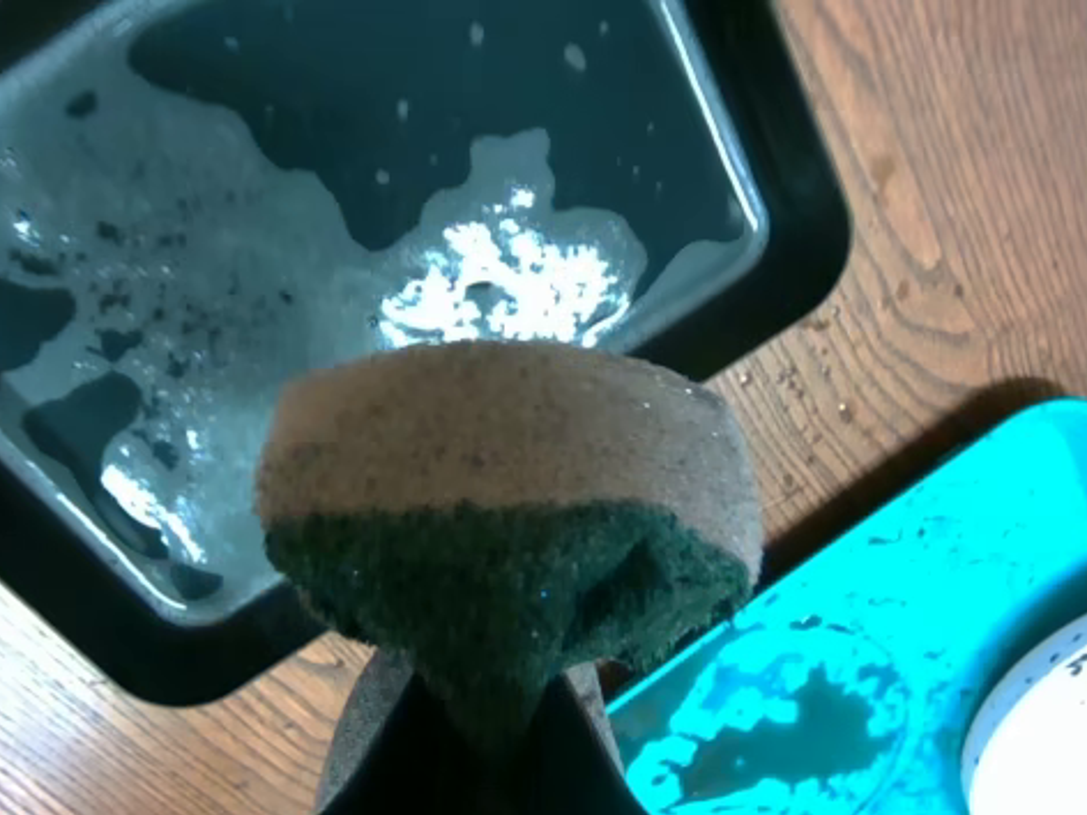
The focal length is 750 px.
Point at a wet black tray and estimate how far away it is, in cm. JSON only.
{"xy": [150, 203], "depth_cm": 21.9}
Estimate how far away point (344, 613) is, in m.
0.081
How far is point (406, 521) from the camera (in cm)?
7.5
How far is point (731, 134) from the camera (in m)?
0.247
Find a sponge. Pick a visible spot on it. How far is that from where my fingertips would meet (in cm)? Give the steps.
Where the fingertips would meet: pixel (476, 681), depth ≈ 9.5 cm
Sponge: pixel (510, 498), depth ≈ 7.5 cm
Forward = object depth - fingertip depth = 7.5 - 9.5 = -2.0 cm
Right of the fingertips ≈ 0.4 cm
Down from the fingertips ≈ -2.5 cm
Total distance = √(forward² + right² + down²) = √((-2.0)² + 0.4² + (-2.5)²) = 3.2 cm
